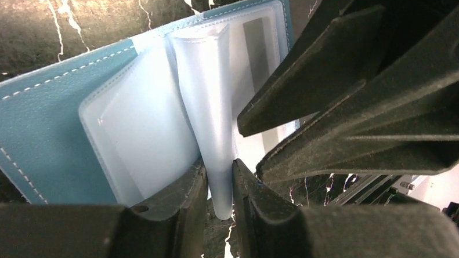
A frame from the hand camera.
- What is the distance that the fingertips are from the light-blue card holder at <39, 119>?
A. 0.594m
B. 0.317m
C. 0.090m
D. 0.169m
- C.
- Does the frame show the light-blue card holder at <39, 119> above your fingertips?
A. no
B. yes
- B.
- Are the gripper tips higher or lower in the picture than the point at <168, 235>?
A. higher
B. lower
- A.
